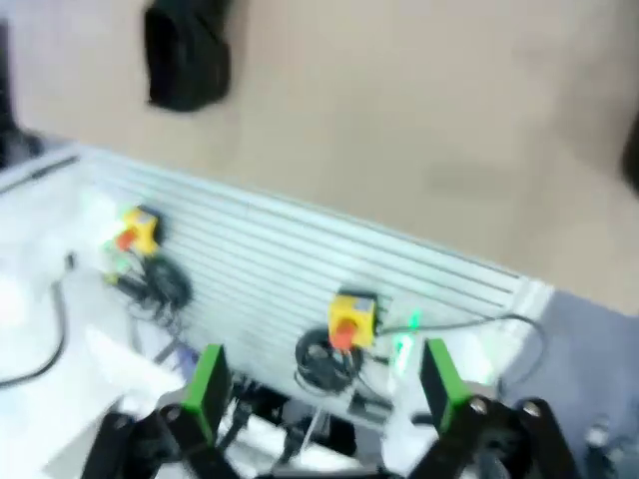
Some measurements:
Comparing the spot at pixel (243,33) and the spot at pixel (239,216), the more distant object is the spot at pixel (239,216).
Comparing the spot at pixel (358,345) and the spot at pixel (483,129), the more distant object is the spot at pixel (358,345).
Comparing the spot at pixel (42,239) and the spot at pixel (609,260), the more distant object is the spot at pixel (42,239).
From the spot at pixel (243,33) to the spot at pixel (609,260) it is 0.478 metres.
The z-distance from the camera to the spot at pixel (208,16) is 0.294 metres.
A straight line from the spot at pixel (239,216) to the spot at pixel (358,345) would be 0.330 metres long.
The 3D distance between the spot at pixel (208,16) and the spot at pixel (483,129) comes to 0.289 metres.
